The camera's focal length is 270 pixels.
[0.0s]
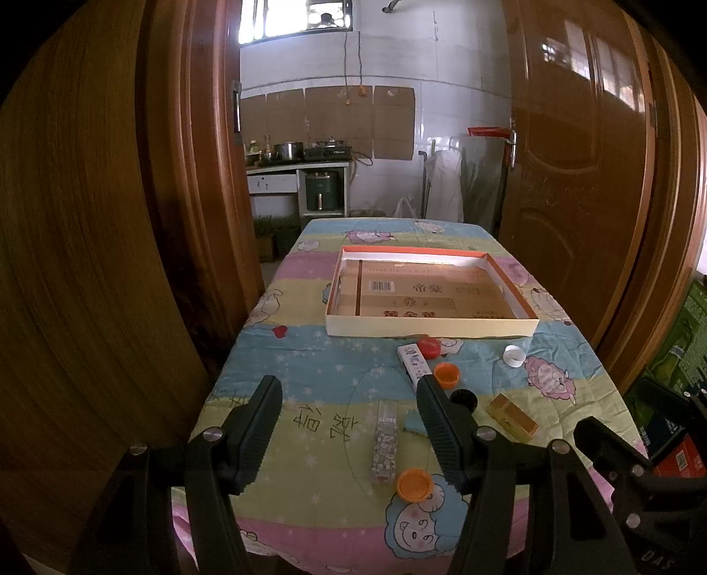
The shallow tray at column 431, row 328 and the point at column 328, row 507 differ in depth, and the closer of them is the point at column 328, row 507.
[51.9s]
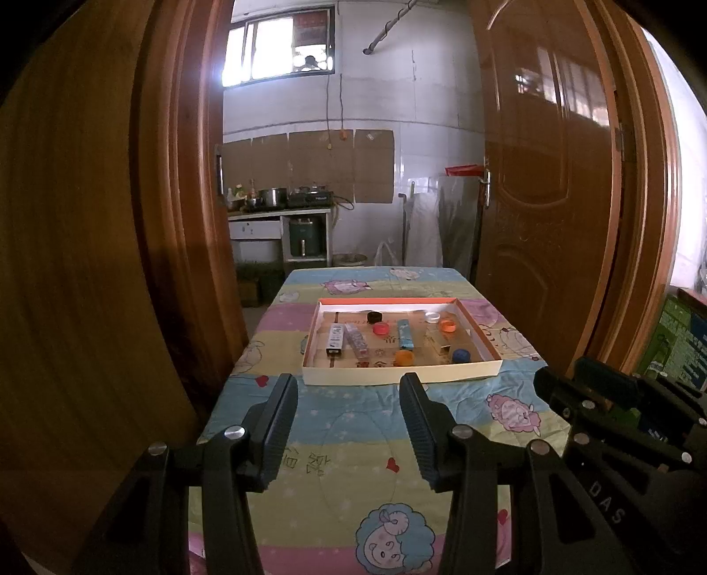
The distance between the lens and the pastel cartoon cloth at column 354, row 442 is 0.287 m.
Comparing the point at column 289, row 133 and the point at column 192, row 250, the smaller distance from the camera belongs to the point at column 192, row 250.
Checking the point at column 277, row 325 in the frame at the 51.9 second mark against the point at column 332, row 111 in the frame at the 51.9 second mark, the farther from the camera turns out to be the point at column 332, row 111 in the frame at the 51.9 second mark.
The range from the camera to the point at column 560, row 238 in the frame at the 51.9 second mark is 0.602 m.
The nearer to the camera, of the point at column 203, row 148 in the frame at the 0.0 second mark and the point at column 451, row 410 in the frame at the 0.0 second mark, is the point at column 451, row 410 in the frame at the 0.0 second mark.
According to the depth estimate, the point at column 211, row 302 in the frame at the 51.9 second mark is 0.365 m from the camera.
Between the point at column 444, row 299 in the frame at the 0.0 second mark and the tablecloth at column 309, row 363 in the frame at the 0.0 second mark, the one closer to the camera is the tablecloth at column 309, row 363 in the frame at the 0.0 second mark.
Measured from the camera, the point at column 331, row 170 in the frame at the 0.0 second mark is 1.747 m away.
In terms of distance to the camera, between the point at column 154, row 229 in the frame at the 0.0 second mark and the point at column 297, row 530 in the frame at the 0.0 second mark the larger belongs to the point at column 154, row 229 in the frame at the 0.0 second mark.
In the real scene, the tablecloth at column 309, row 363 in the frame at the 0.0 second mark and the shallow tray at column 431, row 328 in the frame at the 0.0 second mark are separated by 0.156 m, point to point.
